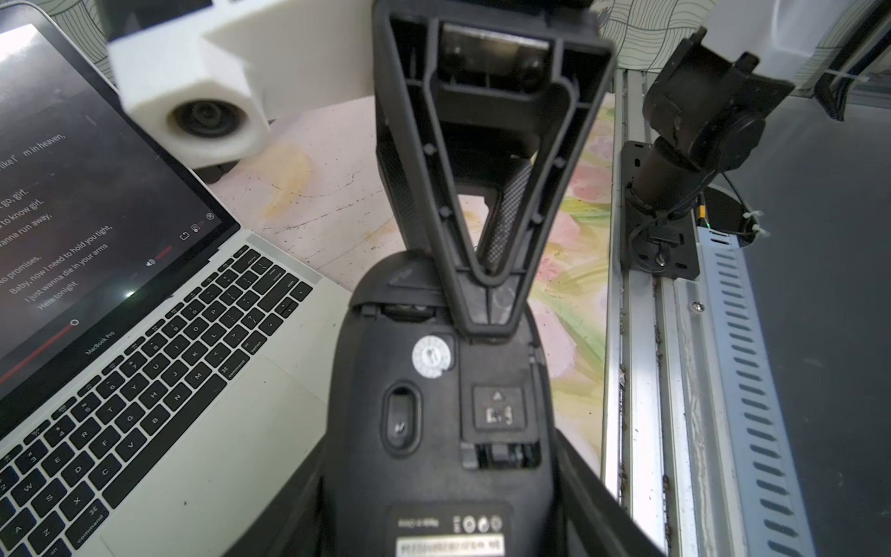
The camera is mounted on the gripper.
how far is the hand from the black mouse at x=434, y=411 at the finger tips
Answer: 29 millimetres.
